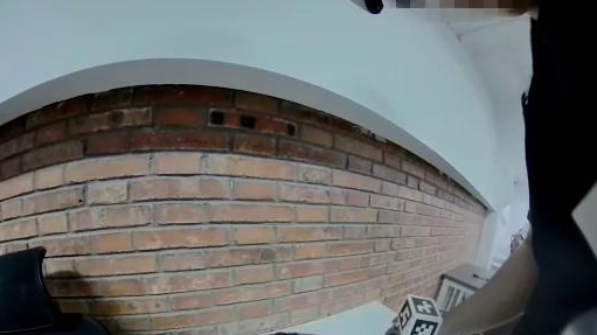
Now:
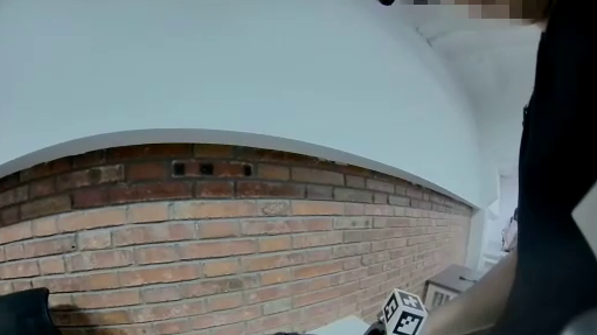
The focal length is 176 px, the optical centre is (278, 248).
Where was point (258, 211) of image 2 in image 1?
[299, 176]
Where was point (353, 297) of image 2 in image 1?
[379, 281]
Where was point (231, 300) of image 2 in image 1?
[262, 273]
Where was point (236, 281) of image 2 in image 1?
[269, 252]
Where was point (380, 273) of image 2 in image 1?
[405, 260]
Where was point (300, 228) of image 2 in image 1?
[339, 200]
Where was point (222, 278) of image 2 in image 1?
[254, 247]
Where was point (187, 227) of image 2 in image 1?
[220, 184]
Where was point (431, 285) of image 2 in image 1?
[446, 279]
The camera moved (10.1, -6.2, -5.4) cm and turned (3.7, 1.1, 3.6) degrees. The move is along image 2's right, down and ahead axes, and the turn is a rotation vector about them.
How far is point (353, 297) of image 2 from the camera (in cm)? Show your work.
Match in image 1: (379, 281)
Lens distortion: too large to triangulate
Estimated depth ≈ 80.3 cm
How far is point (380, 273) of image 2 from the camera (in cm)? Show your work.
Match in image 1: (405, 260)
Lens distortion: too large to triangulate
Estimated depth ≈ 86.3 cm
